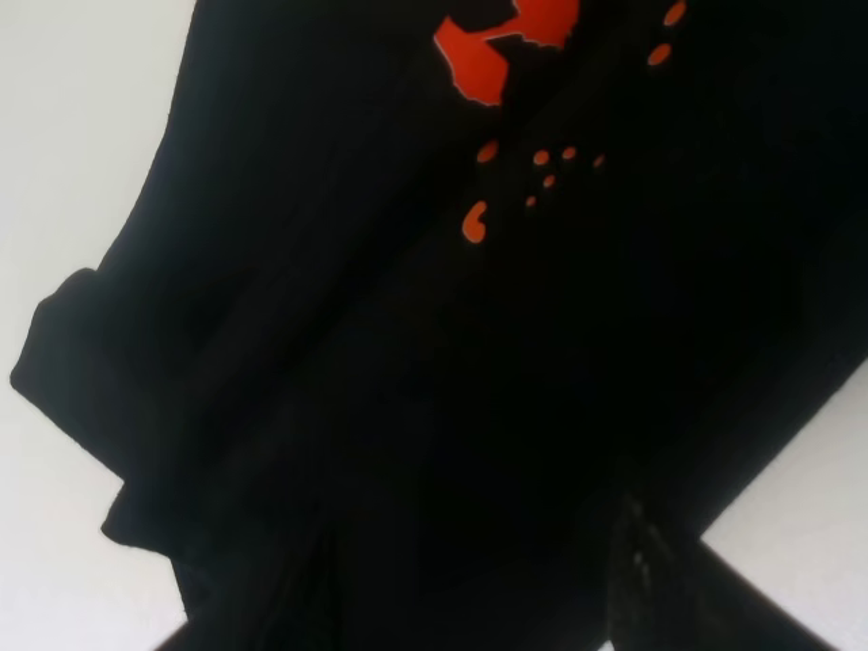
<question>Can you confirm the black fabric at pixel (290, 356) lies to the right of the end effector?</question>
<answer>No.</answer>
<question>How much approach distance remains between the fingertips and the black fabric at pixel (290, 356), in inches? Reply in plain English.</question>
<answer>2.8in or so.</answer>
